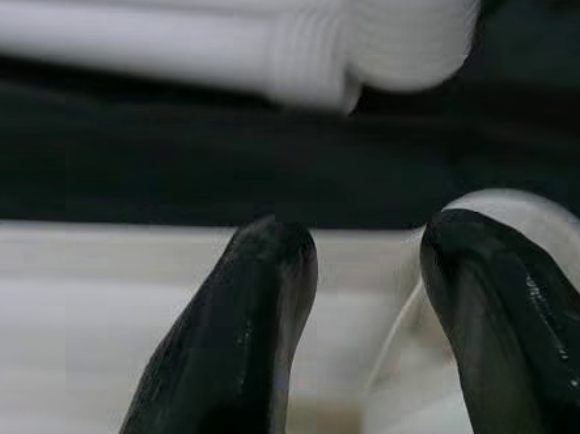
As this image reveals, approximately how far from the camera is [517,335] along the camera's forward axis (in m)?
0.063

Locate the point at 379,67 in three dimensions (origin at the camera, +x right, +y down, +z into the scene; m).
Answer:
(0.034, -0.057, 0.202)

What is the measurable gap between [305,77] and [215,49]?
43 mm

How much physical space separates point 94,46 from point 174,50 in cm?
4.0

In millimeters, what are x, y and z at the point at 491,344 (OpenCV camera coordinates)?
(27, 17, 70)

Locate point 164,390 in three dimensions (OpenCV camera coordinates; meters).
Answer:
(-0.014, 0.020, 0.063)

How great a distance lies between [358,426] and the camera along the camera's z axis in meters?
0.155

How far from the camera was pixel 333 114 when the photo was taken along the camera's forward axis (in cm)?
22.8

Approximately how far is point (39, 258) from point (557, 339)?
18.2cm

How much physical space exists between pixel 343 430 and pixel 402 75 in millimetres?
128

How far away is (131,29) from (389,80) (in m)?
0.122

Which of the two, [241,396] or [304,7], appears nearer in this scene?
[241,396]

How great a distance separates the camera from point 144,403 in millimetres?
64

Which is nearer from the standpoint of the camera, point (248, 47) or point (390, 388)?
point (390, 388)

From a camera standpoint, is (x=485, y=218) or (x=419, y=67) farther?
(x=419, y=67)

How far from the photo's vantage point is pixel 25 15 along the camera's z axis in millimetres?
262

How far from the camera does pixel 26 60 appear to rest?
10.43 inches

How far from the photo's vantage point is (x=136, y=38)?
24.3 cm

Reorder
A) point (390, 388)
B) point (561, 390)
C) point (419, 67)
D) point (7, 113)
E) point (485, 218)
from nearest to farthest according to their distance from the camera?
point (561, 390) < point (485, 218) < point (390, 388) < point (419, 67) < point (7, 113)

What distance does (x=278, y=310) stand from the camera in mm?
71

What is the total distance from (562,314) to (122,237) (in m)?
0.164

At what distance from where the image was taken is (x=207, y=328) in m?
0.066

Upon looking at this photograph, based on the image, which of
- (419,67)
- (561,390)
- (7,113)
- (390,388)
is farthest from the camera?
(7,113)
